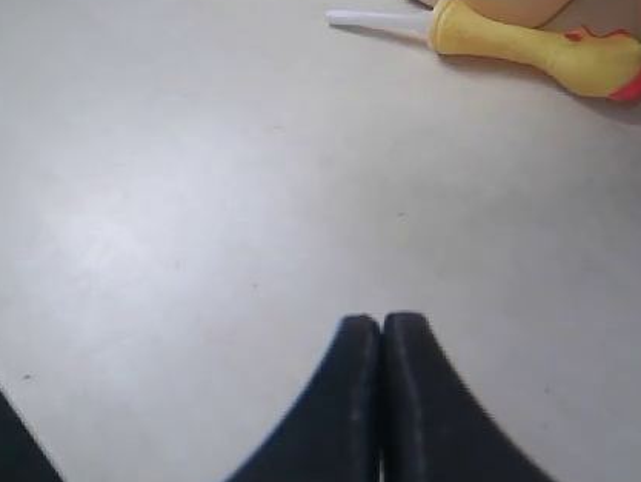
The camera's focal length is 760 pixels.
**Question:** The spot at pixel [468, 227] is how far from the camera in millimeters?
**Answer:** 460

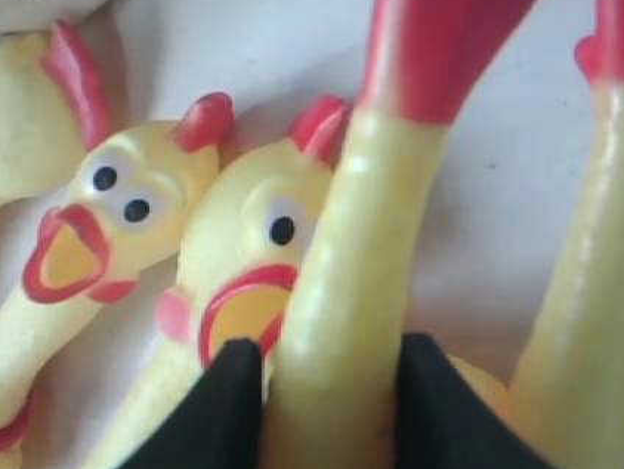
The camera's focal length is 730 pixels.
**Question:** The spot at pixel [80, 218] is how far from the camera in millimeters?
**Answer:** 188

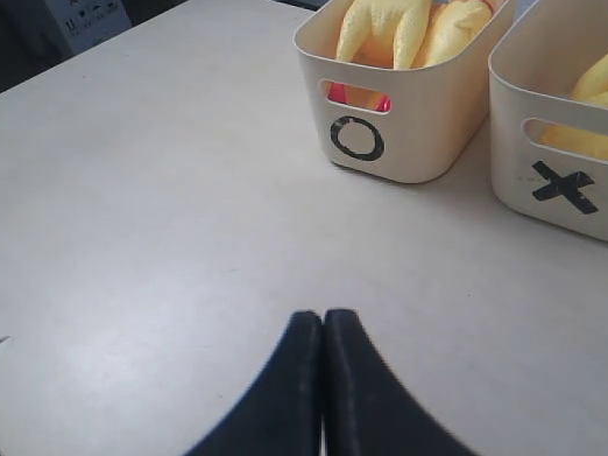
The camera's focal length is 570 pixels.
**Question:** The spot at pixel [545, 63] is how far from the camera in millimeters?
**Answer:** 588

